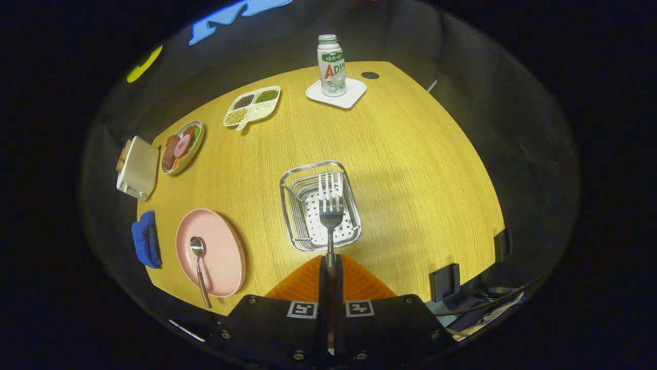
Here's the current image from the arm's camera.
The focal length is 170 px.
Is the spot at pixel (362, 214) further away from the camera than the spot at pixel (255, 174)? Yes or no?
no
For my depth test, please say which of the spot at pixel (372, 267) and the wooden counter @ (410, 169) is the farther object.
the wooden counter @ (410, 169)
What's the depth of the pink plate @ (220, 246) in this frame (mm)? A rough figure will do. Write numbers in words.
two hundred forty-six millimetres
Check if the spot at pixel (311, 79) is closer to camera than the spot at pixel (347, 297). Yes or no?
no
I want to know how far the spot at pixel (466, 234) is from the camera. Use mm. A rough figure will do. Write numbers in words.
two hundred twenty-three millimetres
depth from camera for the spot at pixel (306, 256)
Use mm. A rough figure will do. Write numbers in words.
two hundred forty-one millimetres
